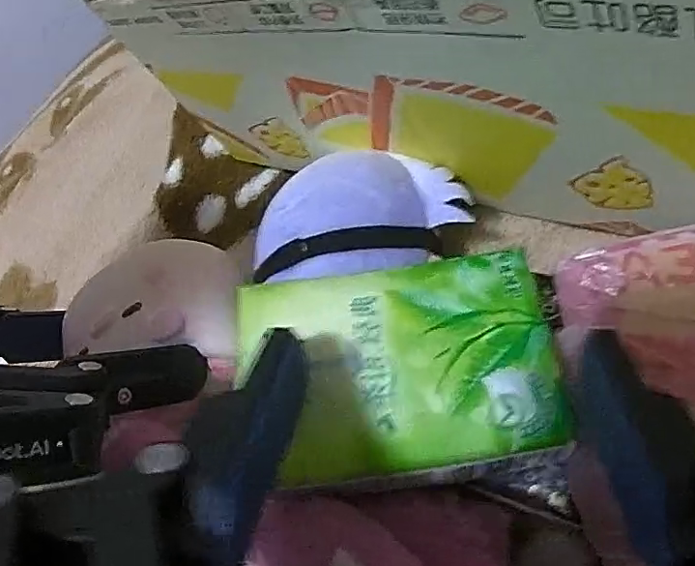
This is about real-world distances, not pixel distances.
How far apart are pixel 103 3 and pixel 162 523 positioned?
17.4 cm

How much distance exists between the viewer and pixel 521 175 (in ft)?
0.545

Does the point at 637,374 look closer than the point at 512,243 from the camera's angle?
Yes

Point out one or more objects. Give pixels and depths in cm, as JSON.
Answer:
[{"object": "cardboard box", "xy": [504, 50], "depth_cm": 11.7}, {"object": "green tissue pack", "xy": [417, 370], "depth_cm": 12.5}]

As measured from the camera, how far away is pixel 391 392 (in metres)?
0.123

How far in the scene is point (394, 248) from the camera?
0.167 metres

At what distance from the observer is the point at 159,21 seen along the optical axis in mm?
172

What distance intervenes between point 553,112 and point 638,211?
47 mm

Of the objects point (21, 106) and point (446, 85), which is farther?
point (21, 106)

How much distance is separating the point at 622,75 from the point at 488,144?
5.5 centimetres

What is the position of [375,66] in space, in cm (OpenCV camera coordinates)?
(0.6, -5.5, 14.6)

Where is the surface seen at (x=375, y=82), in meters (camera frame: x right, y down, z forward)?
(0.007, -0.053, 0.153)

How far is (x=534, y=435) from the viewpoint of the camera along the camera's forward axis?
11.2 centimetres

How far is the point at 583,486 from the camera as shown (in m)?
0.122

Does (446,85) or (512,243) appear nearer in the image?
(446,85)

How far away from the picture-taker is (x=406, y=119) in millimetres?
165

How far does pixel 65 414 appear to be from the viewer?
0.405ft

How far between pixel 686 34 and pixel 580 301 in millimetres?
65
